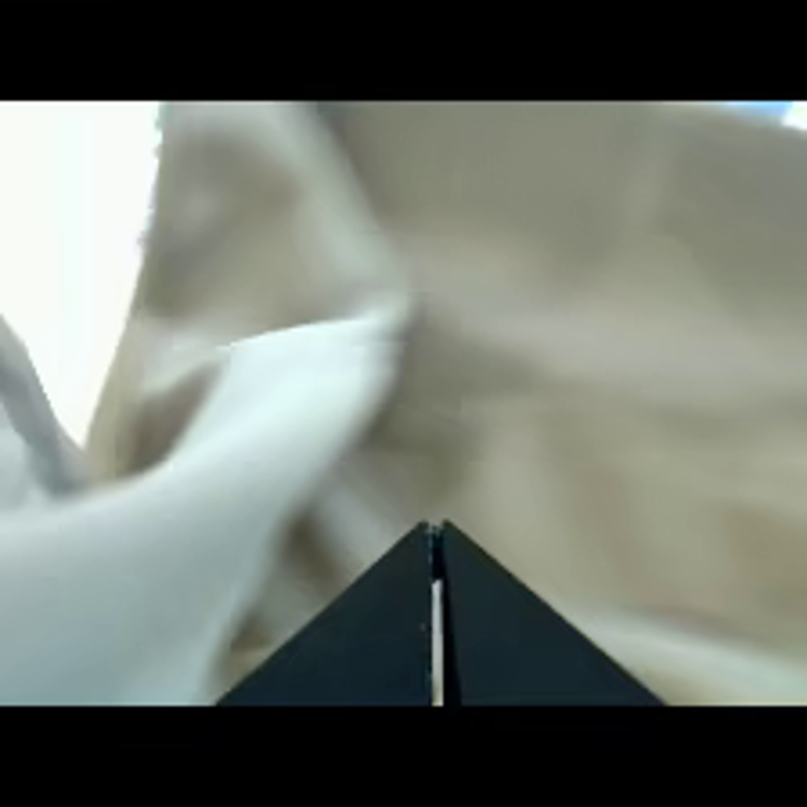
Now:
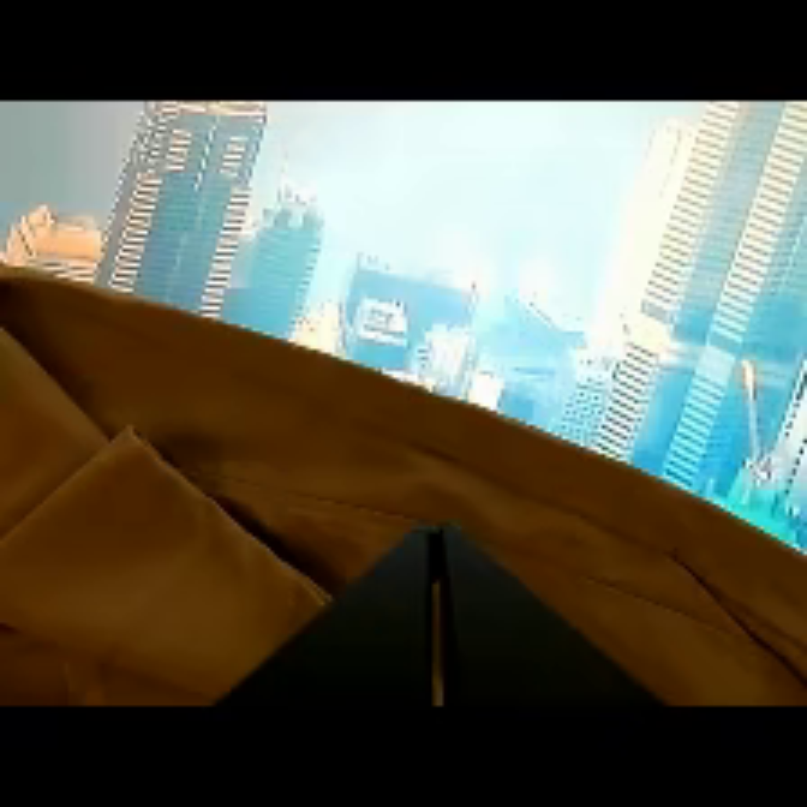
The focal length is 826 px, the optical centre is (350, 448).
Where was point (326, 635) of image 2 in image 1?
on the gripper
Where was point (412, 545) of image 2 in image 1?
on the gripper
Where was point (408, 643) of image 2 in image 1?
on the gripper
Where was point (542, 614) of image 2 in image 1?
on the gripper
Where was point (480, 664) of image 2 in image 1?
on the gripper
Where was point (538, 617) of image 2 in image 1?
on the gripper
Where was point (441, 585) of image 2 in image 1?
on the gripper
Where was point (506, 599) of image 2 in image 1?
on the gripper
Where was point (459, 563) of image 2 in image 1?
on the gripper
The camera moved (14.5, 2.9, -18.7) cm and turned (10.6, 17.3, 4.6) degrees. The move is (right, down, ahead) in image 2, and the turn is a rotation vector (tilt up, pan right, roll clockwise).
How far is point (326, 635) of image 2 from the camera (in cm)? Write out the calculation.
Match in image 1: it moves with the camera, so can't triangulate
Estimated depth ≈ 11.5 cm
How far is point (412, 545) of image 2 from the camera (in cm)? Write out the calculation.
Match in image 1: it moves with the camera, so can't triangulate
Estimated depth ≈ 15.2 cm
